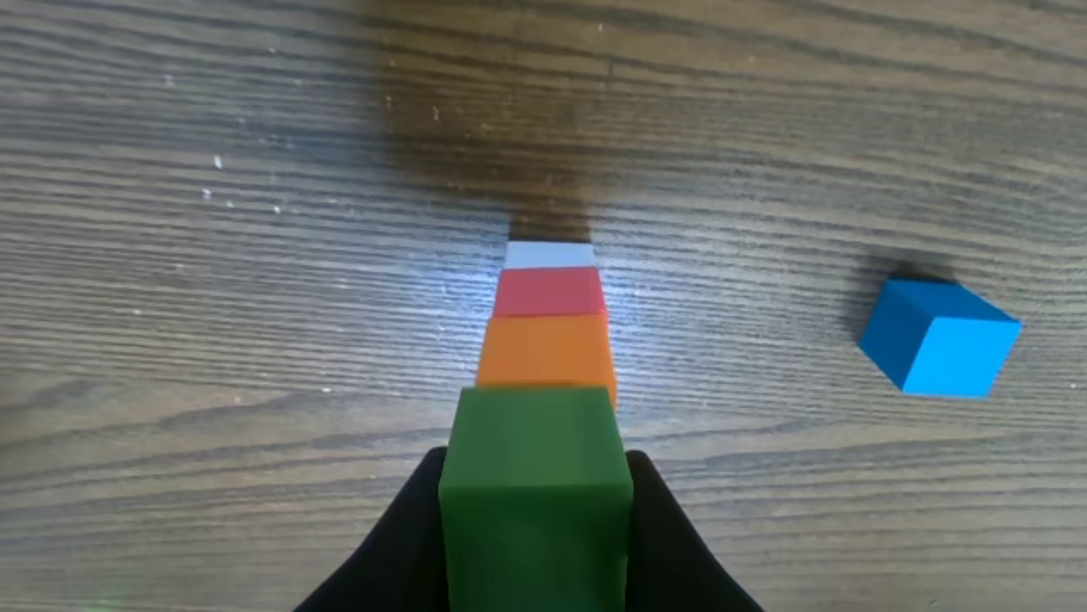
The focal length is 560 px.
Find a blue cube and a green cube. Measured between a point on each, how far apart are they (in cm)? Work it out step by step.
Blue cube: pixel (938, 334), depth ≈ 15.6 cm
Green cube: pixel (535, 458), depth ≈ 8.0 cm
Difference across the image ≈ 11.4 cm
Depth difference = 15.6 − 8.0 = 7.6 cm
Distance = √(difference across the image² + depth difference²) = √(11.4² + 7.6²) = 13.7 cm
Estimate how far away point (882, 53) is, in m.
0.147
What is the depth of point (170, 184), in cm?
16.4
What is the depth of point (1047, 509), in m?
0.221
